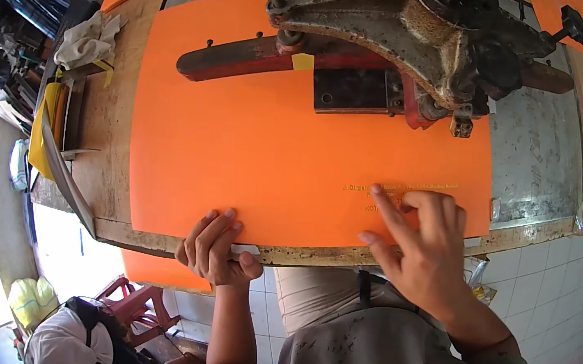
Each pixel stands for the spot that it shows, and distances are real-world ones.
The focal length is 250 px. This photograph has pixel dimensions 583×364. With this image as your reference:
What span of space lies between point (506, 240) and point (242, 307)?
41.5 centimetres

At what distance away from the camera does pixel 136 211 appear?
328 millimetres

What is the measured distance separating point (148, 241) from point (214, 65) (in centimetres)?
26.6

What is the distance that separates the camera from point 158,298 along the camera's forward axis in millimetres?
1149

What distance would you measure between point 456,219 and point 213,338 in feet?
1.400

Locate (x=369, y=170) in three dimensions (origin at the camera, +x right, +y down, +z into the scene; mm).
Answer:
(88, -13, 277)

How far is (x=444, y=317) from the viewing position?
22.5 cm

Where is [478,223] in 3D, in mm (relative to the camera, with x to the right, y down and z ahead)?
(236, 57, 256)

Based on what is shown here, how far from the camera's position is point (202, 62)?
0.732 feet

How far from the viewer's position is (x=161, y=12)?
0.319 metres

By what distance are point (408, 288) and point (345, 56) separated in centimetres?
23.9

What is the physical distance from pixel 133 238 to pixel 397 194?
388 millimetres

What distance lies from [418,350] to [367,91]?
33.6 cm

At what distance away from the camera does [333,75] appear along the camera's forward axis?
0.241 metres

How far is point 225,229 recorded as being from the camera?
0.283 m

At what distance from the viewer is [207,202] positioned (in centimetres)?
31.0

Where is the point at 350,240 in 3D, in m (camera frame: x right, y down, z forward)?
(0.068, 0.069, 0.286)

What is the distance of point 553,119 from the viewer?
0.224 metres
